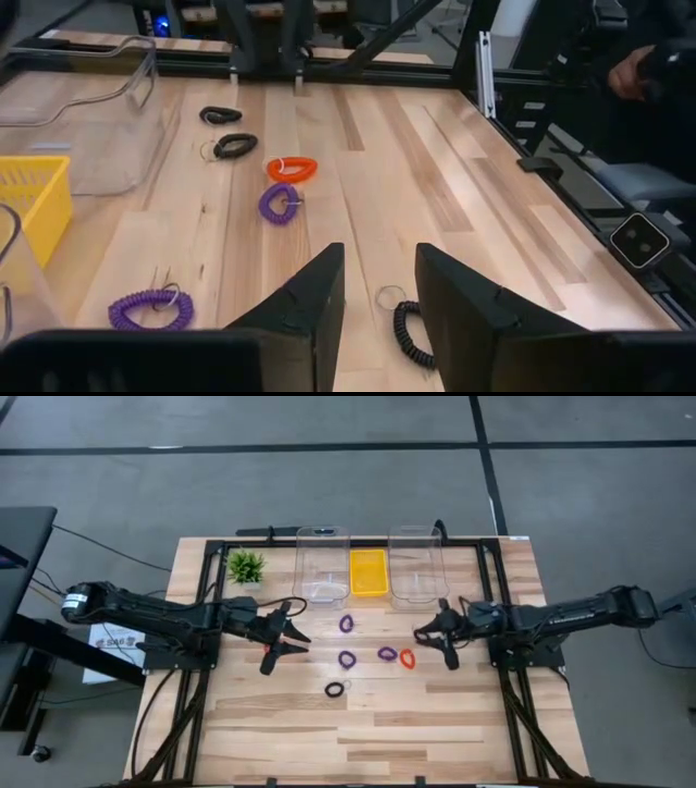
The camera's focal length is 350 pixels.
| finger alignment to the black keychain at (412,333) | 3.8 cm to the right; 14.2 cm down |
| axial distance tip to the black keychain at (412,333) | 13.2 cm |
